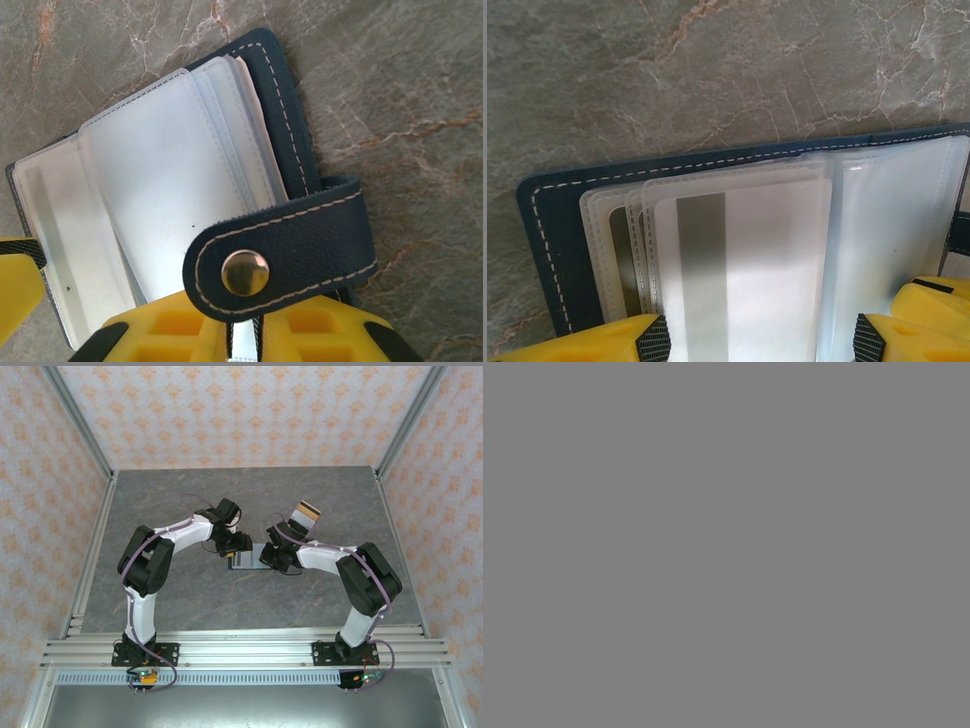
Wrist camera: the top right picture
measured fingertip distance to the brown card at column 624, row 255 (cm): 4
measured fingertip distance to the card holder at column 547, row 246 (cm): 6
